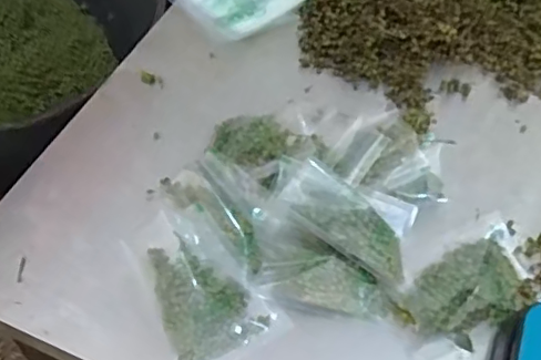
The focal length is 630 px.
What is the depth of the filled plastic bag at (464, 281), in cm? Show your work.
Endpoints: (414, 327), (516, 259)
Actual size ~ 10.4 cm
Size in the image = sqrt((516 - 414)**2 + (327 - 259)**2) = 123 px
Distance = focal length * actual size / size in the image = 630 * 10.4 / 123 = 53.3 cm
